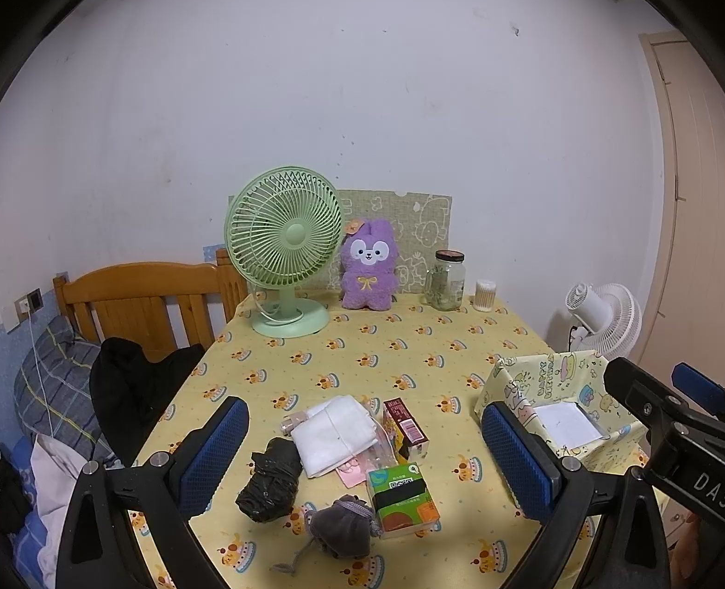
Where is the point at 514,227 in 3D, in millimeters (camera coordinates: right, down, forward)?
(442, -204, 739)

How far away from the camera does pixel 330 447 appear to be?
0.874ft

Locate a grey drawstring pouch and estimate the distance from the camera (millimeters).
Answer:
(345, 527), 175 millimeters

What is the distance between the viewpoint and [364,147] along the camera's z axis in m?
0.66

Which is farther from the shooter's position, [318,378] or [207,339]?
[207,339]

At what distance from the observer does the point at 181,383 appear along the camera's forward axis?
0.70 m

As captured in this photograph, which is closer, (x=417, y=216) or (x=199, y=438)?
(x=199, y=438)

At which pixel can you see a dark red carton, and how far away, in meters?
(408, 430), 0.268 meters

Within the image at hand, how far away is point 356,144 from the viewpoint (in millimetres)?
654

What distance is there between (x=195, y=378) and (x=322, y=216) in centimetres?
35.3

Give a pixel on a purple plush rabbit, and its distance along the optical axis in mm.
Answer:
(368, 268), 661 mm

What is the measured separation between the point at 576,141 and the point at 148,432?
1.54m

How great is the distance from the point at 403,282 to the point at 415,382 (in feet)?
1.32

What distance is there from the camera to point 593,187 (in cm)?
68.6

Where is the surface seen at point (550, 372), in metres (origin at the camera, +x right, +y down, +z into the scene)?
(0.253, 0.100, 0.313)

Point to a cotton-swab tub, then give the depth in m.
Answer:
[485, 296], 0.680 m

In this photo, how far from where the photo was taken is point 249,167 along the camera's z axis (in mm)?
654

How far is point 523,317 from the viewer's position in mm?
841

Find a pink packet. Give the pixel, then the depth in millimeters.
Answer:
(354,472), 260 millimeters

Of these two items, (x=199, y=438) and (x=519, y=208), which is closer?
(x=199, y=438)

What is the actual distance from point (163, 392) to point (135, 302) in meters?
0.32

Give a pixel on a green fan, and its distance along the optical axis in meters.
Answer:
[285,247], 0.448 meters

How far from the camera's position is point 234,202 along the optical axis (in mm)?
394
